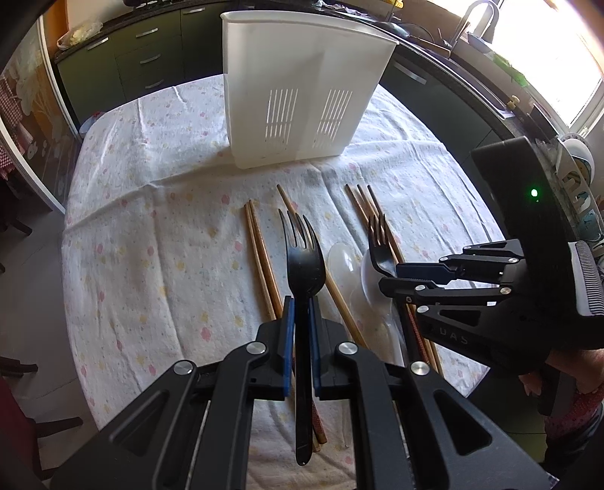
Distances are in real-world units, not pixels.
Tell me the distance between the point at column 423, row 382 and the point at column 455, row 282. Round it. 23 cm
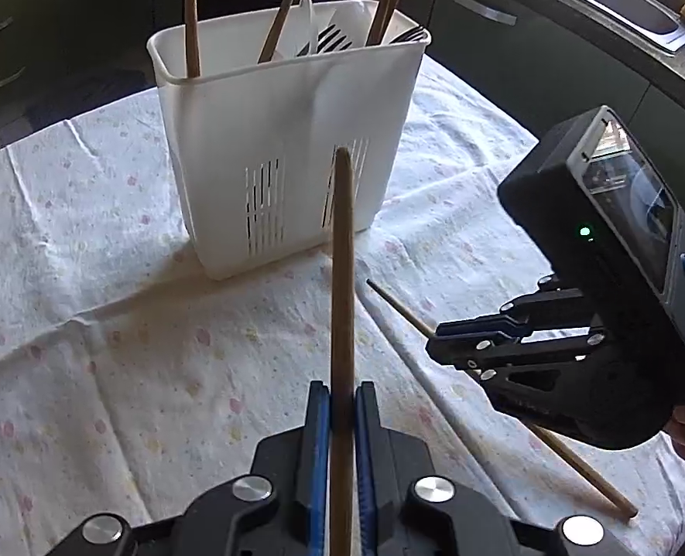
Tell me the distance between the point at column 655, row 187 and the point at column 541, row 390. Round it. 10 cm
